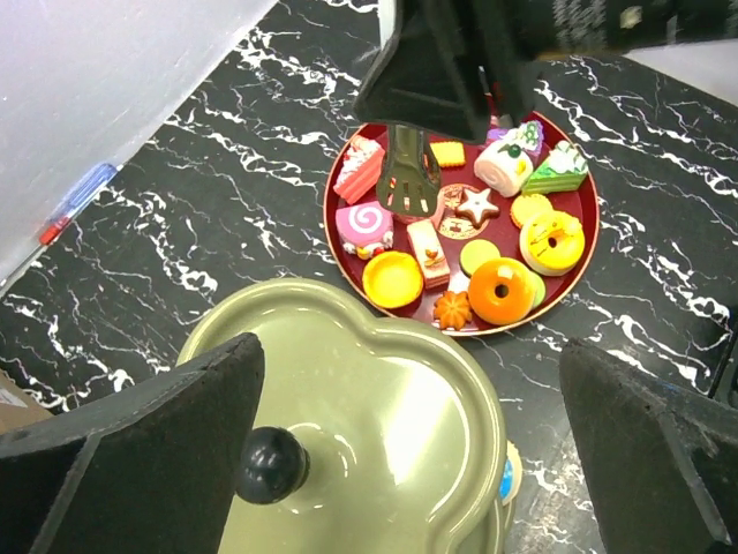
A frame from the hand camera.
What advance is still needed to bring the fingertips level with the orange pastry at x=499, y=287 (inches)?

9.5in.

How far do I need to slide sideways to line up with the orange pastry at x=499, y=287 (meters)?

Right 0.086m.

